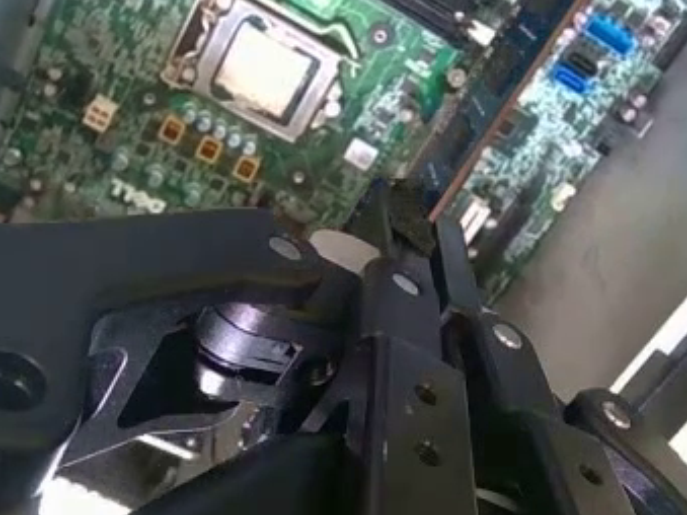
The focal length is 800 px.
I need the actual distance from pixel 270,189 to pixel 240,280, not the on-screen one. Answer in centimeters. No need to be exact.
28 centimeters
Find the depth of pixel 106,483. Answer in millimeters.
269 millimeters
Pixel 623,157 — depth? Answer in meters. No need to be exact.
0.36 meters
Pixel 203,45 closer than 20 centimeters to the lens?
No
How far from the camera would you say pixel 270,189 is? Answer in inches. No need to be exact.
15 inches
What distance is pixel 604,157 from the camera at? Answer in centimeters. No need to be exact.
37 centimeters
